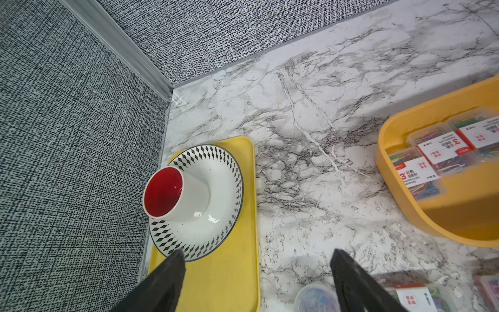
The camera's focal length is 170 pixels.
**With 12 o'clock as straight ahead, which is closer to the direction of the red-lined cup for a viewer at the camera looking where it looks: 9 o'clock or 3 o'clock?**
9 o'clock.

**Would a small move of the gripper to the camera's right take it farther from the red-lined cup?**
Yes.

